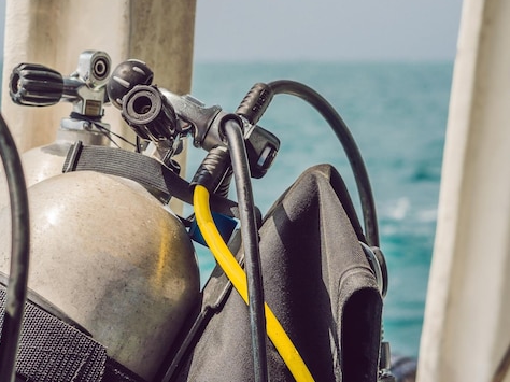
The width of the black breathing hose @ x=346, y=146 is 0.011m.
The width across the valve knob @ x=36, y=85 works out to 0.036m.
The distance from the camera to the scuba tank @ x=67, y=132 is 1.208m.
